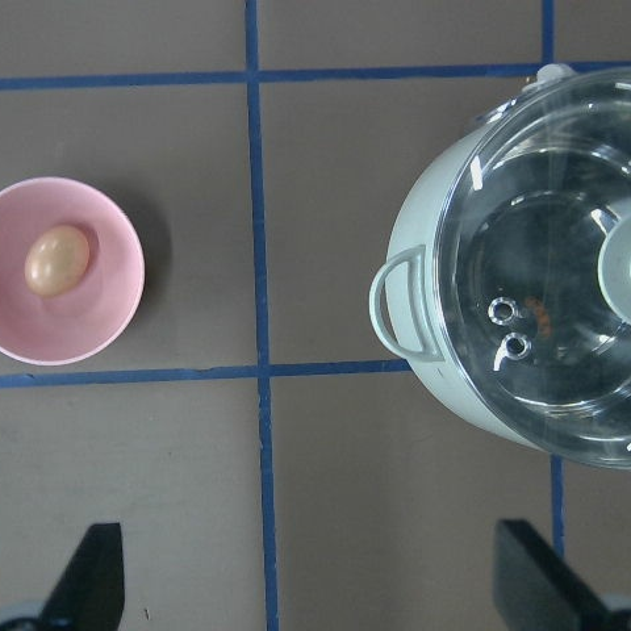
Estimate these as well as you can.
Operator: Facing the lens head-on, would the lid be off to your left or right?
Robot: left
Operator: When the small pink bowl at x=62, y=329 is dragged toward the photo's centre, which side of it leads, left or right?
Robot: right
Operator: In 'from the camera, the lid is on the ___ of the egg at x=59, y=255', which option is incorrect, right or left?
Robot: left
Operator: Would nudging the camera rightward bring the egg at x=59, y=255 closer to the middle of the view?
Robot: no
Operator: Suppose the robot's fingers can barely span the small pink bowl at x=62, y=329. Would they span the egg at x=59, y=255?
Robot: yes
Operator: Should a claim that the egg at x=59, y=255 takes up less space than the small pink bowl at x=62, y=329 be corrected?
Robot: no
